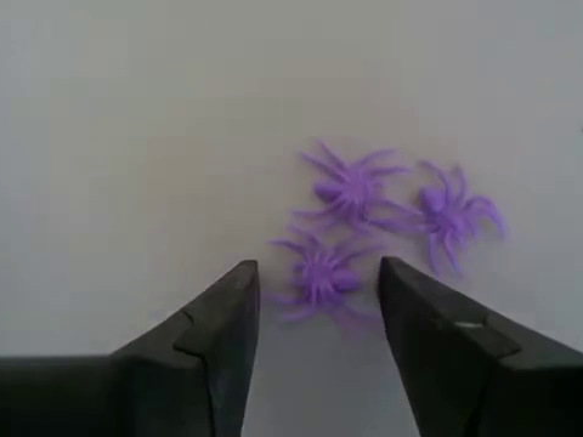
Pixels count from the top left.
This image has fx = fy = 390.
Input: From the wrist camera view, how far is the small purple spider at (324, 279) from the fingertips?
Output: Around 3 millimeters, I'd say.
